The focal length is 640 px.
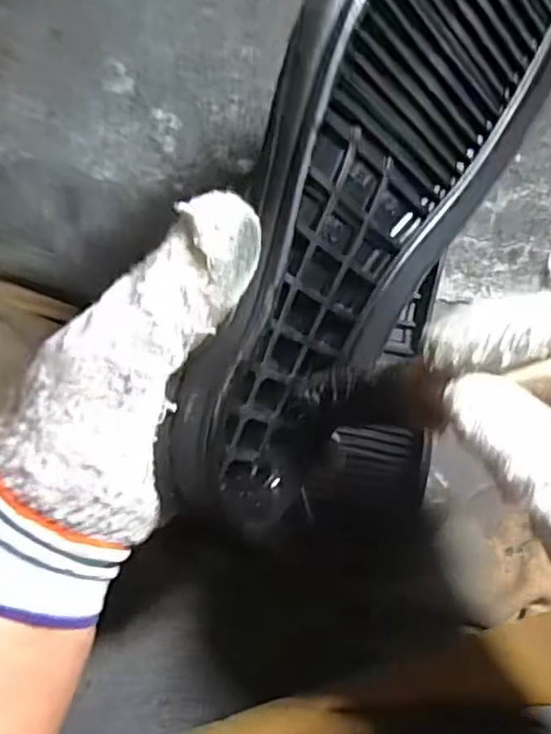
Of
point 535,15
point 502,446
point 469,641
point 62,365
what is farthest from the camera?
point 469,641

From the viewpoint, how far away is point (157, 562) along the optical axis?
0.420 meters

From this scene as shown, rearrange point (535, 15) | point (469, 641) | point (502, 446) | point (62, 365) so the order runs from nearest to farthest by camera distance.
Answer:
1. point (502, 446)
2. point (62, 365)
3. point (535, 15)
4. point (469, 641)

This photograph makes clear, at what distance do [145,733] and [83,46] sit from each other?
447 mm

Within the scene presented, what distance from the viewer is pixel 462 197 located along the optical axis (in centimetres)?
28.7

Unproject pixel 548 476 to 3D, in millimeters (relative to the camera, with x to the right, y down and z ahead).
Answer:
(85, 34, 187)

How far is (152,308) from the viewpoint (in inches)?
8.60

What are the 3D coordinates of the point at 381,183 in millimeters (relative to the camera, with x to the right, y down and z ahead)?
(43, -67, 265)

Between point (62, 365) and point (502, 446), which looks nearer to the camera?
point (502, 446)

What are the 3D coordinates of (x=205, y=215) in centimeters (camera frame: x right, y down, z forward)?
(-1.9, -4.2, 21.5)

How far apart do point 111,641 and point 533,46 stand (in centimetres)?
38.8

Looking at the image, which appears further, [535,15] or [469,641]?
[469,641]

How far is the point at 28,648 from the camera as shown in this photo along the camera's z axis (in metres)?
0.237

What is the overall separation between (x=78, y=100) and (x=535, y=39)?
301mm

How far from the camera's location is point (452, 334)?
0.211 meters

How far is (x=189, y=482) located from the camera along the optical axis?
9.42 inches

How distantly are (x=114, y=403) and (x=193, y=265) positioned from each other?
5.0cm

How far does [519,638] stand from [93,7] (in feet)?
1.630

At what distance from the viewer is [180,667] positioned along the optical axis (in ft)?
1.368

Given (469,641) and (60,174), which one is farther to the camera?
(60,174)

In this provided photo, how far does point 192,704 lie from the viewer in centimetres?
41.5

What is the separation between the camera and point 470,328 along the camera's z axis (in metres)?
0.208

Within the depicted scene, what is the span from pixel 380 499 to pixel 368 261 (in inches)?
8.08
